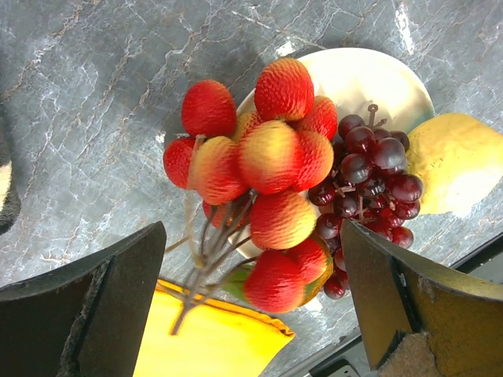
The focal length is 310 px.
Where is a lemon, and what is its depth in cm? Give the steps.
Position in the image: (454, 153)
Opposite edges: (451, 113), (461, 210)
Size in the image = √((461 − 451)² + (210 − 113)²) = 98 px
Actual size ≈ 7.4 cm
Depth = focal length × actual size ÷ size in the image = 310 × 7.4 ÷ 98 = 23.4 cm
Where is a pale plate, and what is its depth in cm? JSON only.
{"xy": [358, 78], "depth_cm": 23.7}
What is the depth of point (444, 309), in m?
0.069
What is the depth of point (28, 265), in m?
0.249
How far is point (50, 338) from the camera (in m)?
0.067
